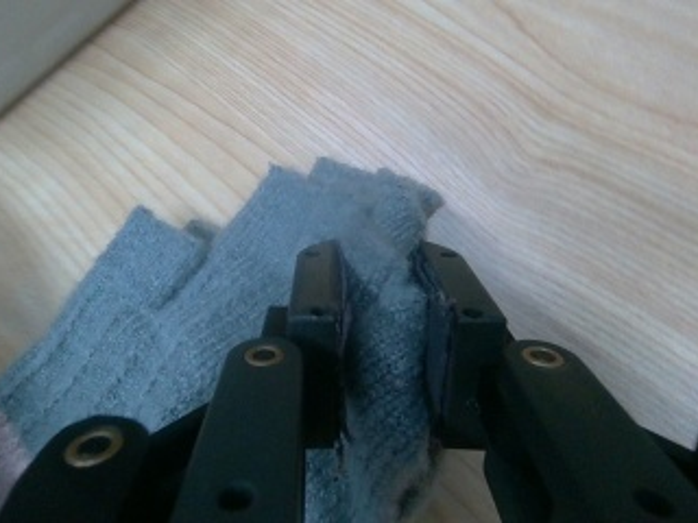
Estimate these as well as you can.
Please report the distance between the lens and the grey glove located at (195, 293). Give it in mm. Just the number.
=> 126
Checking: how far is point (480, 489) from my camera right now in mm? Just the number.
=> 113
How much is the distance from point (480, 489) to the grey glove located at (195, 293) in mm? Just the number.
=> 86
